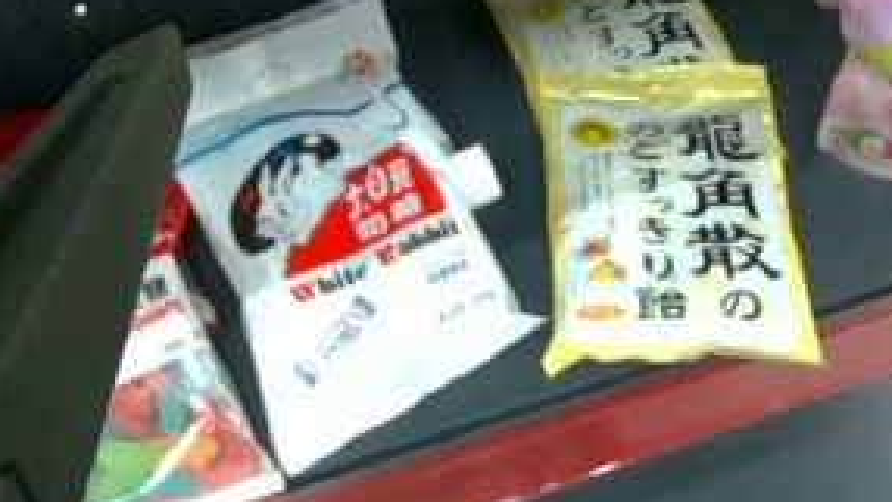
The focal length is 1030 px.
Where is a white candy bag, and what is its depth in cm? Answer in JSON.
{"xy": [322, 179], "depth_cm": 51.2}
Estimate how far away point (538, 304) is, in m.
0.508
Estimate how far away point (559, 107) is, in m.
0.580
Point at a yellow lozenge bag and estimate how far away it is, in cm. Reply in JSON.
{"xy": [672, 204], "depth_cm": 53.0}
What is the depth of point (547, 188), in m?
0.555
